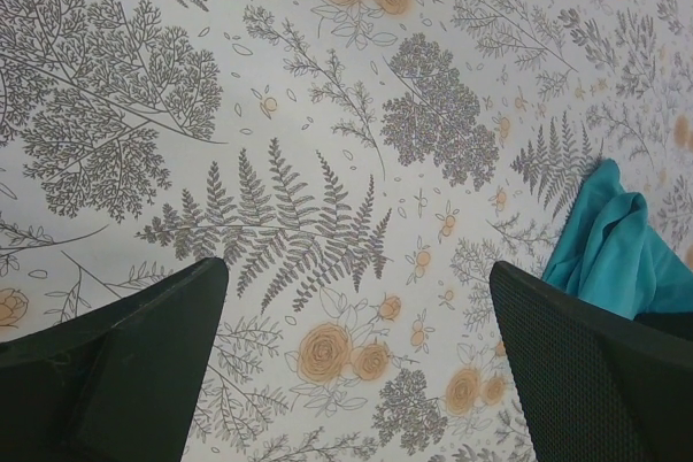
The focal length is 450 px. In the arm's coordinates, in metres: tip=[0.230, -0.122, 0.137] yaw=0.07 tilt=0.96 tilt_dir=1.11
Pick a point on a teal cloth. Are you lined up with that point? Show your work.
Teal cloth: at (611, 261)
Spot straight below the gripper: (227, 232)
Gap right in the picture ≈ 0.372 m
Gap up in the picture ≈ -0.053 m
Picture right, in the arm's axes = (cos(yaw), sin(yaw)) = (cos(0.07), sin(0.07)) = (0.998, 0.070)
Picture up, in the arm's axes = (-sin(yaw), cos(yaw)) = (-0.070, 0.998)
Move = gap right × picture right + gap up × picture up = 0.372 × (0.998, 0.070) + (-0.053) × (-0.070, 0.998) = (0.375, -0.027) m
New position = tip + move = (0.230, -0.122) + (0.375, -0.027) = (0.605, -0.149) m
Distance to move = √(0.375² + (-0.027)²) = 0.376 m
Lined up (within 0.02 m)? 0.376 ≥ 0.02, so no
